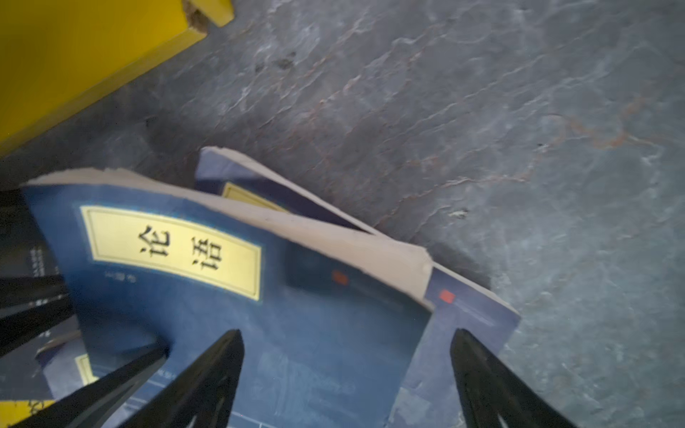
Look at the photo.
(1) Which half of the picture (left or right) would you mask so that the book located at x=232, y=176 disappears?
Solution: Left.
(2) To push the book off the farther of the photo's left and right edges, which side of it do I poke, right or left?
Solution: Left.
